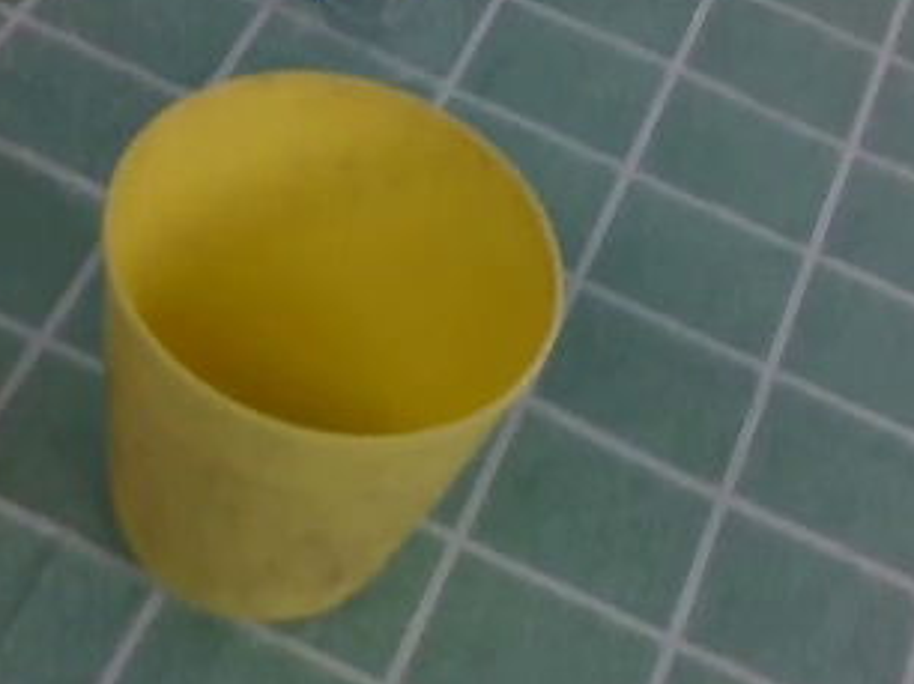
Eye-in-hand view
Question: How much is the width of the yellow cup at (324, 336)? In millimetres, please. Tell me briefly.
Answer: The width of the yellow cup at (324, 336) is 75 mm.

